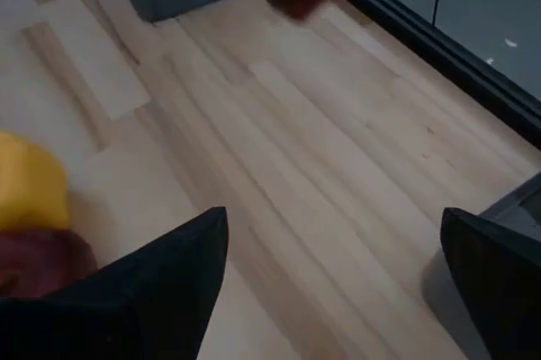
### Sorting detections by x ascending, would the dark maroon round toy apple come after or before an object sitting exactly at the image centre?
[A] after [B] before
B

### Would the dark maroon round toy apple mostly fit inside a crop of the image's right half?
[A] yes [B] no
B

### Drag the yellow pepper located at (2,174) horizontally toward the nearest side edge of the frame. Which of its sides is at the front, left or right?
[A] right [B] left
B

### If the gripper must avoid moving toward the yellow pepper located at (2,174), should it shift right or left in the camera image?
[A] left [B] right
B

